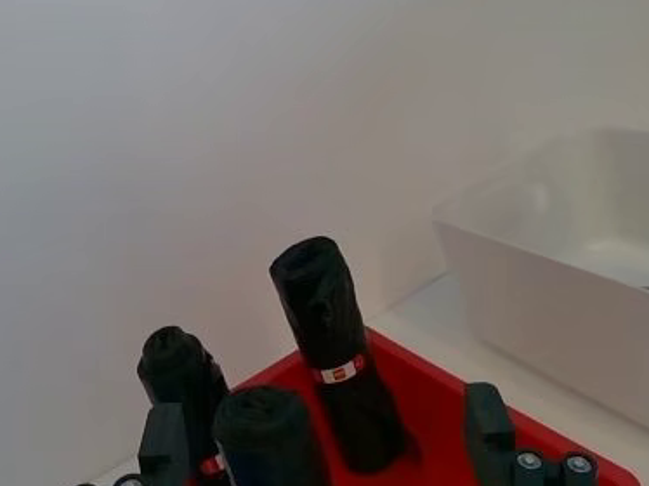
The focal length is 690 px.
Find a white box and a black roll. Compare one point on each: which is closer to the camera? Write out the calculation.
White box: pixel (603, 214), depth ≈ 61.7 cm
Black roll: pixel (311, 275), depth ≈ 39.2 cm
Comparison: 39.2 < 61.7
Closer to the camera: black roll
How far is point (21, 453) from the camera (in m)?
0.50
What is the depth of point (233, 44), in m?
0.52
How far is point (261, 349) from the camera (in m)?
0.58
